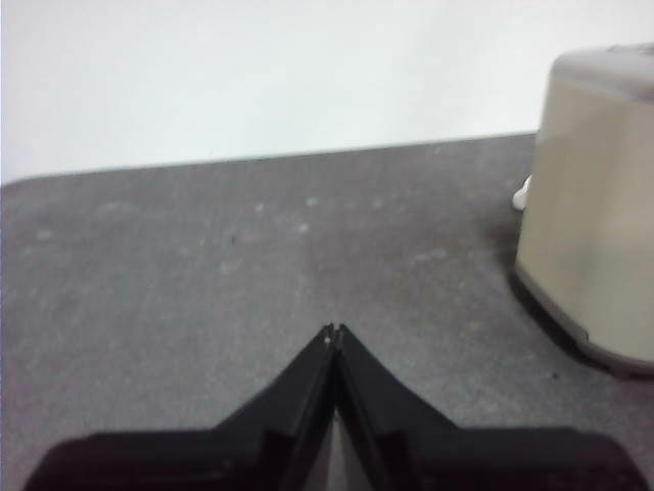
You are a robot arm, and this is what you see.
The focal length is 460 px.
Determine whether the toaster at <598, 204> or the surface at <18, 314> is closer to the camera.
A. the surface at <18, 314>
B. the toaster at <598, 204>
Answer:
B. the toaster at <598, 204>
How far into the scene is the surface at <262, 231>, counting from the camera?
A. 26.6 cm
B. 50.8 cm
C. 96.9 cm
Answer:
B. 50.8 cm
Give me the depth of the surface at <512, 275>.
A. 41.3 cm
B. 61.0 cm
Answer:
A. 41.3 cm
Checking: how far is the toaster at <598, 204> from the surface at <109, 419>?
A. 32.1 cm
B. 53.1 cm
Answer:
A. 32.1 cm
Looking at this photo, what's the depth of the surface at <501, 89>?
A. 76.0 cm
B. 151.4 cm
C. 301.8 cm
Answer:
A. 76.0 cm
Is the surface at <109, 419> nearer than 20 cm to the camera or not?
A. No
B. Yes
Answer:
A. No
